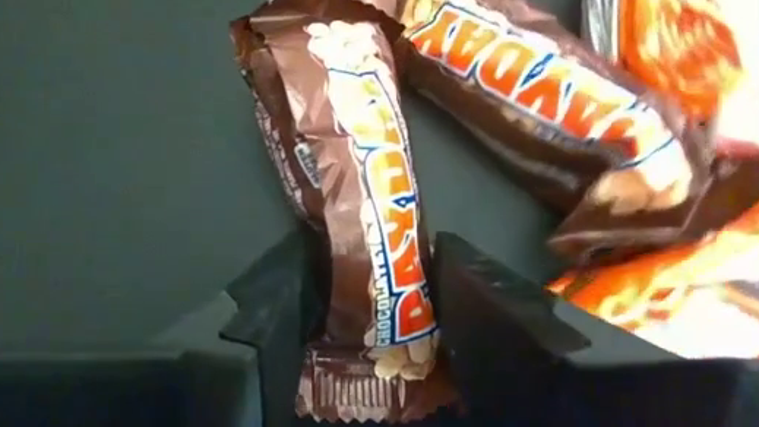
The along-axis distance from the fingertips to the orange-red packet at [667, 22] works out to 1.2 centimetres.
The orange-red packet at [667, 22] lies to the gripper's right.
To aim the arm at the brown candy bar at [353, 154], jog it 0.7 centimetres left and 2.5 centimetres up.
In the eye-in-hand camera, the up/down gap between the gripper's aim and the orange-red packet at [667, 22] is 5.0 centimetres up.
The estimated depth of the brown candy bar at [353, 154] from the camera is 9.5 centimetres.
